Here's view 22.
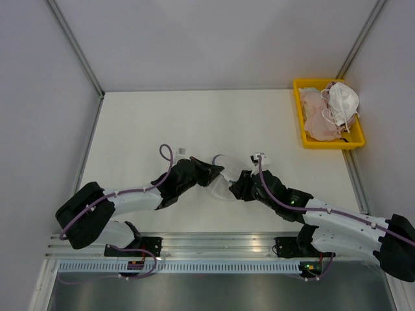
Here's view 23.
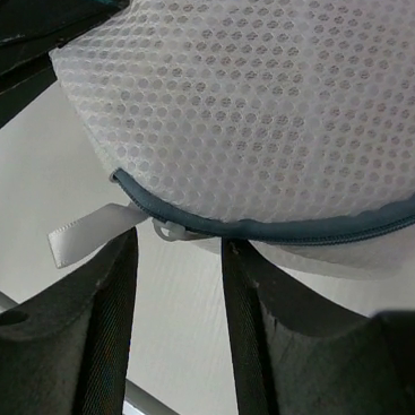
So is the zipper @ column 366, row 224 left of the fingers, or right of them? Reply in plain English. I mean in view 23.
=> It's right for the zipper @ column 366, row 224.
